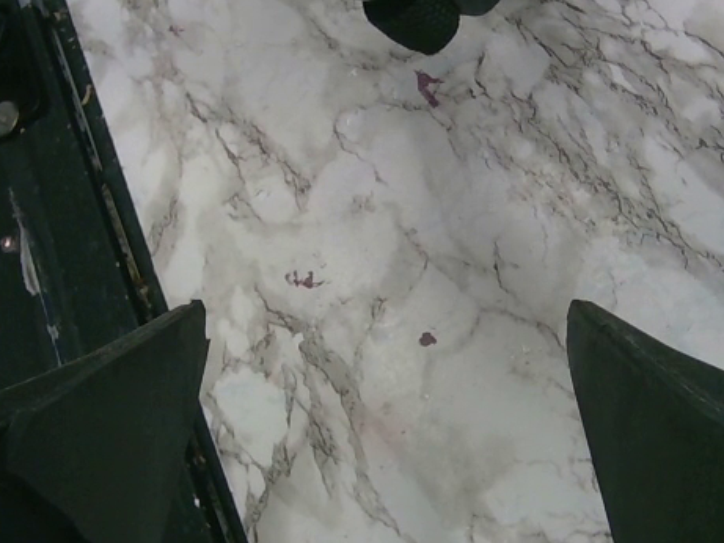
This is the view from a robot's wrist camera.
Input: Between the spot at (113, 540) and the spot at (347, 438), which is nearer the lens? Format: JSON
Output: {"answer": "spot at (113, 540)"}
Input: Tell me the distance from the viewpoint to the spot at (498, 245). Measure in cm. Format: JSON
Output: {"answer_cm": 32.3}
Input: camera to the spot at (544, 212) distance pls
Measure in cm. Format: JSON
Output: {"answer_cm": 31.6}
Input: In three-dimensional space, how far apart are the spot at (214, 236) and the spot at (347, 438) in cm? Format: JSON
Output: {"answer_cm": 15.2}
